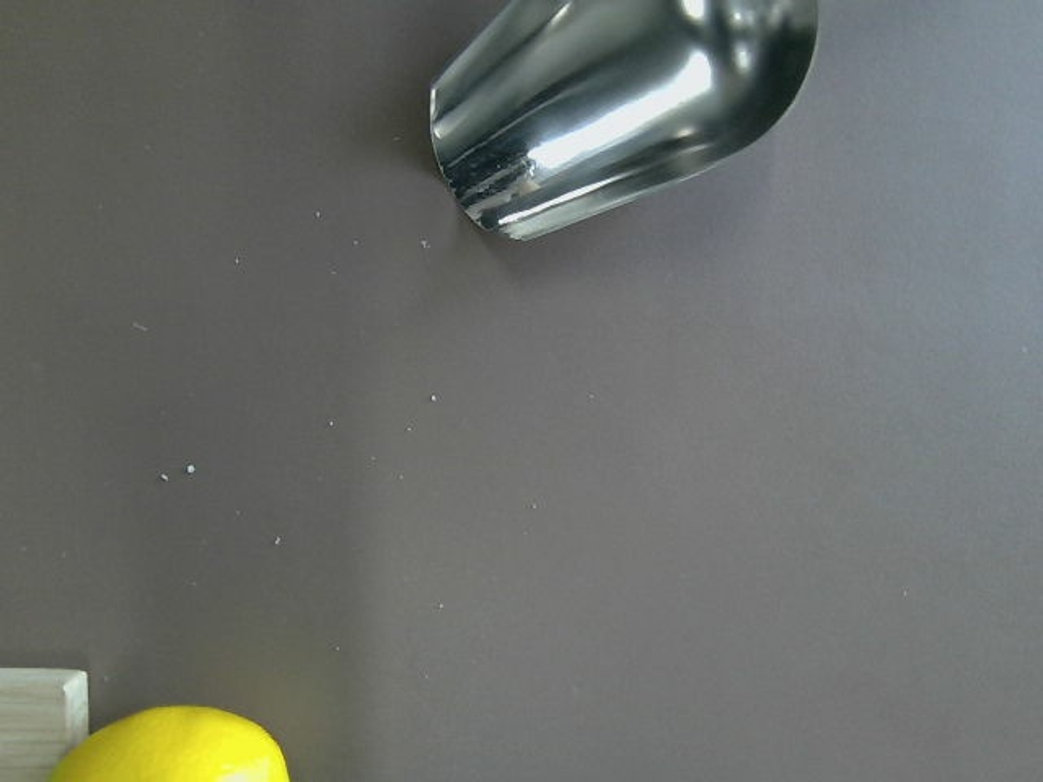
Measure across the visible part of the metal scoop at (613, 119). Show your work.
Physical size ≈ 12.9 cm
Opposite edges: (431, 119), (776, 119)
Size in pixels = 776 - 431 = 345 px
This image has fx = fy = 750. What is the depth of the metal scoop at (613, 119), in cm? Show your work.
Depth = focal length × physical size / size in pixels = 750 × 12.9 / 345 = 28.0 cm
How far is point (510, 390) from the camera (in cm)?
31.6
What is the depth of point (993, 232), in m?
0.323
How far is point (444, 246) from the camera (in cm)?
31.2
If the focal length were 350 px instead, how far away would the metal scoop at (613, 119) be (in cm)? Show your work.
Depth = focal length × physical size / size in pixels = 350 × 12.9 / 345 = 13.1 cm
